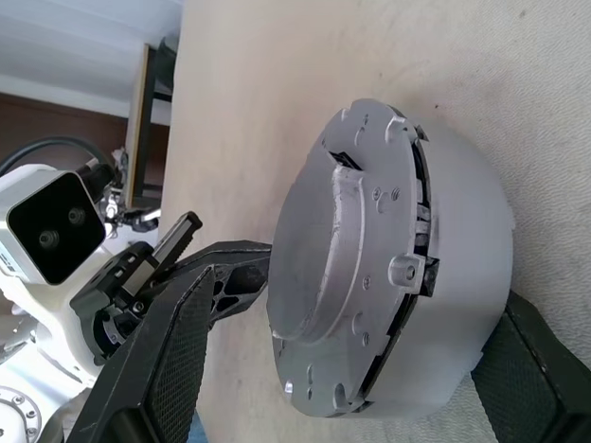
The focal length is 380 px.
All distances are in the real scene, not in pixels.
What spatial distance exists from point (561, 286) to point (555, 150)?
3.2cm

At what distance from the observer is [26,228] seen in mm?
143

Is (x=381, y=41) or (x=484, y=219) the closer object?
(x=484, y=219)

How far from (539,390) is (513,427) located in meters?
0.011

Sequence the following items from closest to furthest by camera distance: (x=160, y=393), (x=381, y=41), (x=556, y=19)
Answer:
(x=160, y=393) → (x=556, y=19) → (x=381, y=41)

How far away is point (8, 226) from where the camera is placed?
5.34 inches

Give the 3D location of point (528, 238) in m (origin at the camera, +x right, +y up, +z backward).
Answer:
(0.058, -0.004, -0.091)

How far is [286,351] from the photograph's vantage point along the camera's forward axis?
0.385ft

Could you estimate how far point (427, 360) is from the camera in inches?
3.14

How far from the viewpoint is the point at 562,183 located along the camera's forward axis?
3.37 inches

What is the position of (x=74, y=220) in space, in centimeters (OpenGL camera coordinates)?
(-9.7, 0.1, -16.1)

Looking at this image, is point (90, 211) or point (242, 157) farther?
point (242, 157)

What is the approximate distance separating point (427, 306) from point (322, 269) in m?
0.029

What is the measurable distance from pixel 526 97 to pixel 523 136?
0.010 m

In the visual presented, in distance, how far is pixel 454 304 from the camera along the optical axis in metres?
0.072

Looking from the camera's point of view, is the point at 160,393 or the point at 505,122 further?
the point at 505,122

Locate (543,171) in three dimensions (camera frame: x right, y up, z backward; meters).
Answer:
(0.060, 0.012, -0.090)

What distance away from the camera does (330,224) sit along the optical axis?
0.093 metres

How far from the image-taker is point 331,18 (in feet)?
0.598

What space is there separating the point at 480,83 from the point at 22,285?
0.186 metres

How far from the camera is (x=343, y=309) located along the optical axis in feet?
0.299

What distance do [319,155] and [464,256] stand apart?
56mm

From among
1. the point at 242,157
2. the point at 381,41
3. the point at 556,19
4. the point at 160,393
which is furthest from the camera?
the point at 242,157
